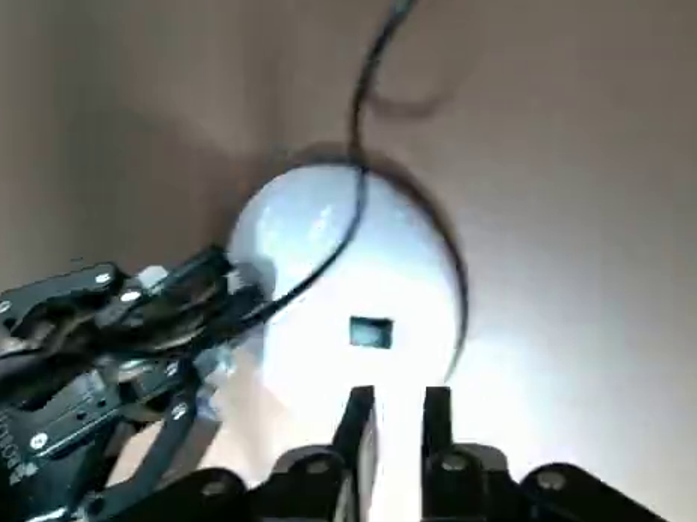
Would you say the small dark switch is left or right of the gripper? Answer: left
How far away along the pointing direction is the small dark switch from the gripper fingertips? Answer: 128 mm
